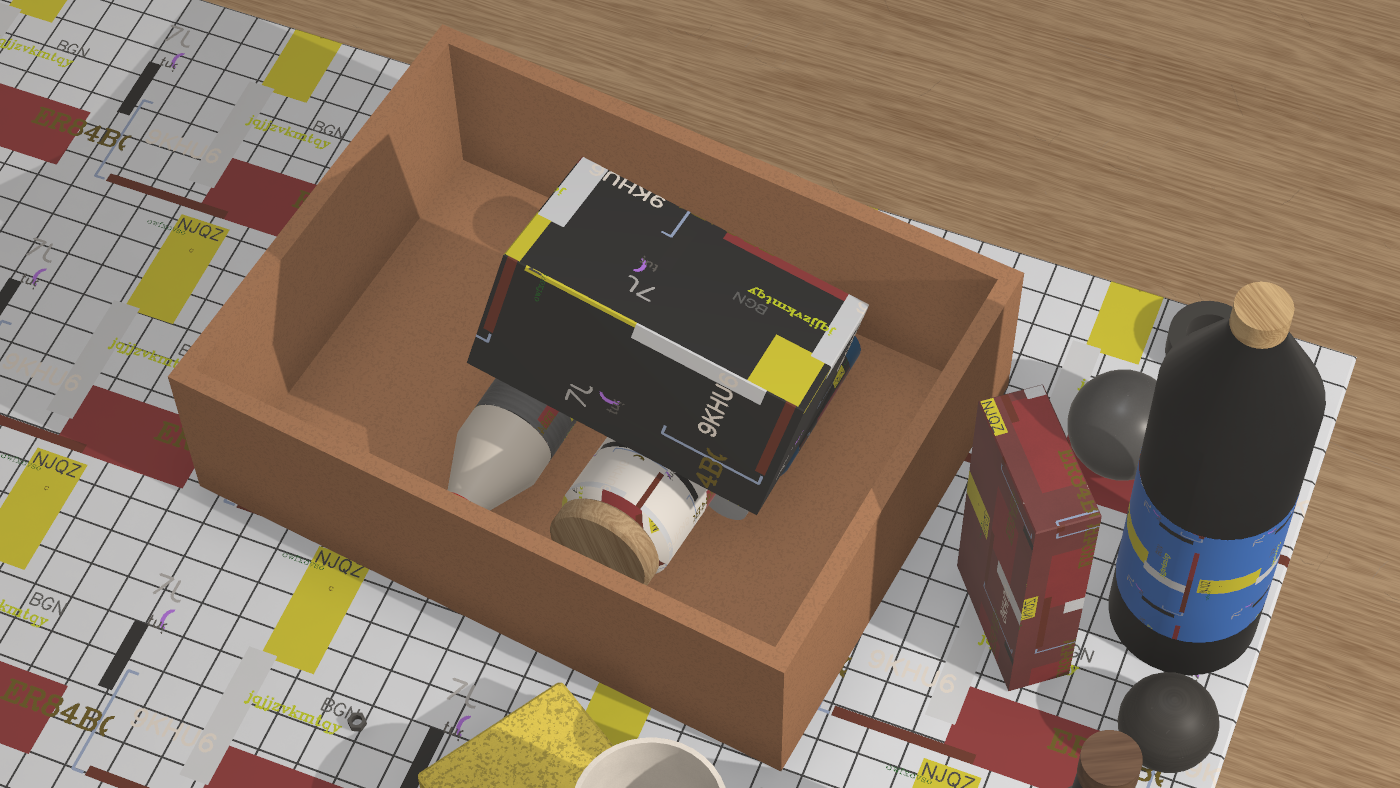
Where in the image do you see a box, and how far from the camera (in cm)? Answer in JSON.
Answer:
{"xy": [665, 333], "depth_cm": 157.0}

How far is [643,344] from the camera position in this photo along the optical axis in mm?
1576

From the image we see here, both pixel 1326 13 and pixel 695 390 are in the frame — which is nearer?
pixel 695 390

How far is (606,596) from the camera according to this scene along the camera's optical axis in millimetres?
1589

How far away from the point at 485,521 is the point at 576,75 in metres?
1.454

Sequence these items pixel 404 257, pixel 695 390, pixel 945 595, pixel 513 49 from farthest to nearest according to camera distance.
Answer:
pixel 513 49 > pixel 404 257 > pixel 945 595 > pixel 695 390

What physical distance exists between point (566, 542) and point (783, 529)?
15.2 cm

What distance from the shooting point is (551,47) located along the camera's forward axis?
3.022 meters

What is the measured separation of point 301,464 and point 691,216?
26.5 cm

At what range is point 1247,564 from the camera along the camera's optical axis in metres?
1.579

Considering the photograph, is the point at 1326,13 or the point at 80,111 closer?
the point at 80,111

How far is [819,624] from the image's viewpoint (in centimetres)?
158.0

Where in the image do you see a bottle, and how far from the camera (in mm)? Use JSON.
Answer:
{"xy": [1216, 486], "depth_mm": 1510}

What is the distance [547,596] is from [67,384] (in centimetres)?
37.3

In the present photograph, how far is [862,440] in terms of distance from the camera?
1769mm

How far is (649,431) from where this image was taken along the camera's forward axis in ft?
5.285

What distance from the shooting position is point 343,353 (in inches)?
71.19

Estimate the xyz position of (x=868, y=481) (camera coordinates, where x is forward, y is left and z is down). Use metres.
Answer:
(1.753, -0.102, 0.053)

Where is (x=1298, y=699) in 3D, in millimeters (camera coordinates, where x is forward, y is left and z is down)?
(2597, -537, 274)
